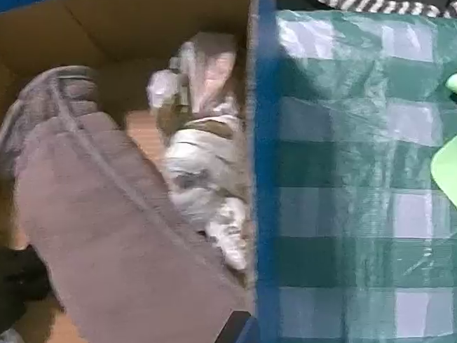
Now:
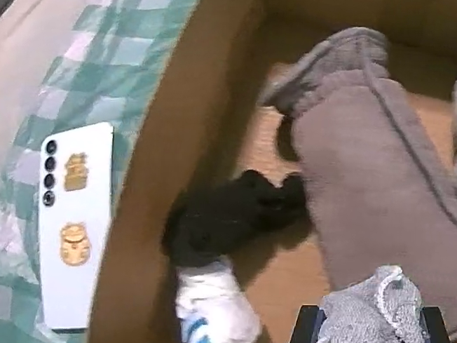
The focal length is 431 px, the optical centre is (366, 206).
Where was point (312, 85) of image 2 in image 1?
[17, 150]
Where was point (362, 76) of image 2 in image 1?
[59, 123]
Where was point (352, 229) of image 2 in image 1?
[75, 290]
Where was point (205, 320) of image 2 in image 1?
out of view
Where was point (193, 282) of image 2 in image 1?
out of view
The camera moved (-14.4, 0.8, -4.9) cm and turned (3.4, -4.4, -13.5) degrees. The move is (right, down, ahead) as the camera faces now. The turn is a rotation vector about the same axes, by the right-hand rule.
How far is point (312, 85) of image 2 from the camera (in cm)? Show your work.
In image 1: (17, 150)
Lens distortion: too large to triangulate
Depth by eye ≈ 25.6 cm
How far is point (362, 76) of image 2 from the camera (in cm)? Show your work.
In image 1: (59, 123)
Lens distortion: too large to triangulate
Depth by eye ≈ 26.2 cm
